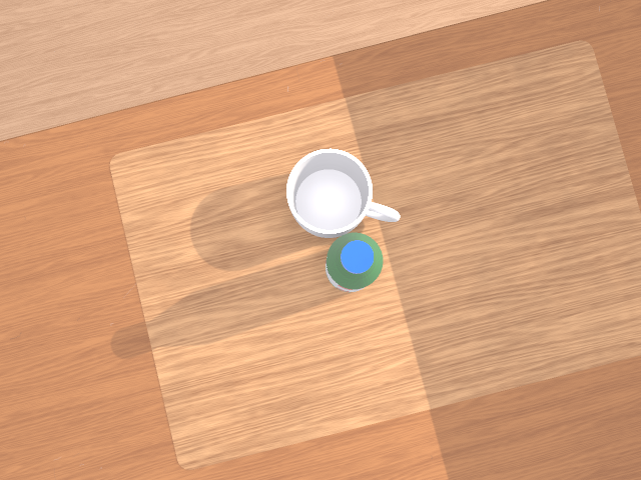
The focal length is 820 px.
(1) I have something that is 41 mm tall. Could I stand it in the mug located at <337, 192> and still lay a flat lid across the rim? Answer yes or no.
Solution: Yes.
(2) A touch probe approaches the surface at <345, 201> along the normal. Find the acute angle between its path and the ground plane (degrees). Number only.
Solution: 90
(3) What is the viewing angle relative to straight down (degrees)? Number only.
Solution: 5
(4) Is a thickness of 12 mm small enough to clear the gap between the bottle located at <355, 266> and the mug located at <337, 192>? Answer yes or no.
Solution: No.
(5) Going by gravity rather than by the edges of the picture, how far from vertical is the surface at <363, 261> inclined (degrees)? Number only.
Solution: 90
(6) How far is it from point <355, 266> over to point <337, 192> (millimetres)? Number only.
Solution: 200
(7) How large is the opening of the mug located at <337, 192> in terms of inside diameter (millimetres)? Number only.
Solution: 82
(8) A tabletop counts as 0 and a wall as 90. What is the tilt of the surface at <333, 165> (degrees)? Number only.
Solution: 85
